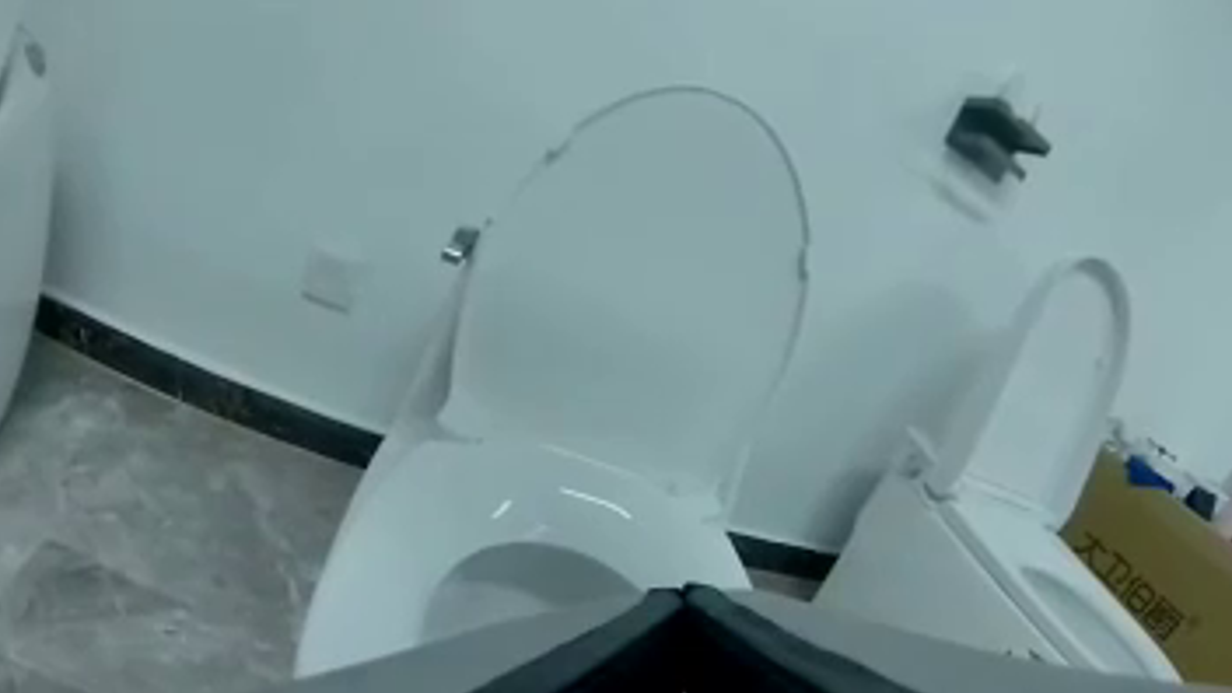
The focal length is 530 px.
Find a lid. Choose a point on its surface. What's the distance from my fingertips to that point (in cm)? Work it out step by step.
Where the fingertips would meet: at (693, 570), depth: about 11.0 cm
Lid: at (635, 288), depth: about 53.7 cm
Ahead = object depth - fingertip depth = 53.7 - 11.0 = 42.7 cm
Right of the fingertips: about -3.1 cm
Down from the fingertips: about -9.3 cm
Total distance = sqrt(ahead^2 + right^2 + down^2) = sqrt(42.7^2 + (-3.1)^2 + (-9.3)^2) = 43.8 cm
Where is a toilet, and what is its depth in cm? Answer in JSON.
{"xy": [953, 551], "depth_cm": 76.1}
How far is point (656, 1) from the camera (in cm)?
71.6
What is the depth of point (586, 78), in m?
0.743
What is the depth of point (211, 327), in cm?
77.1
